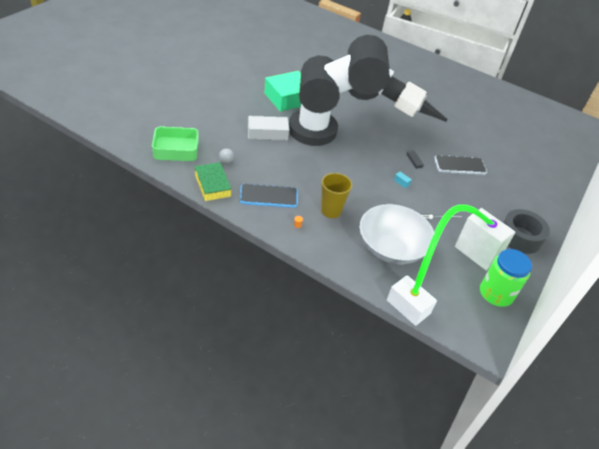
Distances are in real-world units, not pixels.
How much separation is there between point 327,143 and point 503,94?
0.723 metres

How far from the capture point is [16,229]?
84.56 inches

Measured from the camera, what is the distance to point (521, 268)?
1216 millimetres

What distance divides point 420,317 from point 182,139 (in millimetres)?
814

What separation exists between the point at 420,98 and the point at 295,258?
2.059ft

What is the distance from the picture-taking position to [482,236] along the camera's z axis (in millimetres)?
1323

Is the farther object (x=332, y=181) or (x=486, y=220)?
(x=332, y=181)

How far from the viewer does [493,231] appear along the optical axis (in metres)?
1.306

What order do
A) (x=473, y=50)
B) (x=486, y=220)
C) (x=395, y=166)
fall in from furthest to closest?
(x=473, y=50)
(x=395, y=166)
(x=486, y=220)

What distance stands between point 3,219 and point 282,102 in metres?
1.235

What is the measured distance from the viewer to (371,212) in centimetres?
138.4

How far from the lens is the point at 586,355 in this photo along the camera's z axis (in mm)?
2033

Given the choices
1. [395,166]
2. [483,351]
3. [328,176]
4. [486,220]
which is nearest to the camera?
[483,351]

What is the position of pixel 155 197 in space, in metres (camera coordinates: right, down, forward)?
(-0.595, -0.110, 2.346)

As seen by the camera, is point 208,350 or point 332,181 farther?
point 208,350

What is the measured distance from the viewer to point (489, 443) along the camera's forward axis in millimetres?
1762

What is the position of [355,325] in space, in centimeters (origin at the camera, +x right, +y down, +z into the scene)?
(19.8, 36.1, 201.3)

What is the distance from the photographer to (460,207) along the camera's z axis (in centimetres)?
123.0

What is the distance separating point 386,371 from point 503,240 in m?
0.781

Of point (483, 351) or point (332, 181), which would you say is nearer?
point (483, 351)

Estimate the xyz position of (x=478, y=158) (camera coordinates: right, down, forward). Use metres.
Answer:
(0.524, -0.193, 1.656)

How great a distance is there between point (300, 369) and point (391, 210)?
0.728 metres

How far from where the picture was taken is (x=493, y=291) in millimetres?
1263
